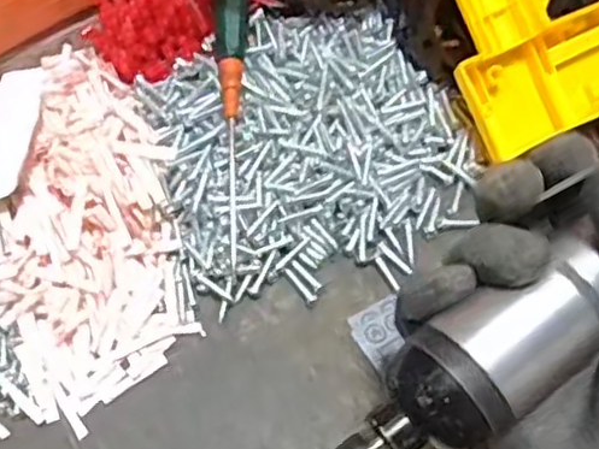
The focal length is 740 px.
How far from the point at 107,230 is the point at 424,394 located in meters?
0.159

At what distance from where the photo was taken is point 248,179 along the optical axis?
0.343 meters

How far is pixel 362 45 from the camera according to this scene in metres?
0.380

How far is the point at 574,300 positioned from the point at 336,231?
13.1 centimetres

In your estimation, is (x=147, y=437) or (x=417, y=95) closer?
(x=147, y=437)

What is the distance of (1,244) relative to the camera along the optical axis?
311 millimetres

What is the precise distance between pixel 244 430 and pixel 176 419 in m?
0.029

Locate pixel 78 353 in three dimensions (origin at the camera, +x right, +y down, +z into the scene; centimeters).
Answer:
(-9.5, 5.6, 30.7)

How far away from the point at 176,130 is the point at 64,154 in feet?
0.175

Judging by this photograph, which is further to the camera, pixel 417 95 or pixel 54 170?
pixel 417 95

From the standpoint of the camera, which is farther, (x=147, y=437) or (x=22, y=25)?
(x=22, y=25)

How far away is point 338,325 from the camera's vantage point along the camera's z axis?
13.03 inches

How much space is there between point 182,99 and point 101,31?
0.168 feet

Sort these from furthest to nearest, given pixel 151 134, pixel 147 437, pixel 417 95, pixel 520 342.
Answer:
pixel 417 95 → pixel 151 134 → pixel 147 437 → pixel 520 342

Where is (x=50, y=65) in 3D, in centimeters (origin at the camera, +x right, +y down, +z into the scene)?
(-12.2, -7.7, 36.0)

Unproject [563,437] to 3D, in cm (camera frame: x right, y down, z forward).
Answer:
(8.5, 7.0, 24.4)

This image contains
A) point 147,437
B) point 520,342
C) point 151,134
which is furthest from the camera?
point 151,134

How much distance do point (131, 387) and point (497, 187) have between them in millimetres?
168

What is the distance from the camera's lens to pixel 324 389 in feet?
1.039

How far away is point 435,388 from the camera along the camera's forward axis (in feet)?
0.755

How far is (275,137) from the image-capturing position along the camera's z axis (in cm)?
35.1

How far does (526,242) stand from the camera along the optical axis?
232 mm

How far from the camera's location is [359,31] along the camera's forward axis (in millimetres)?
380
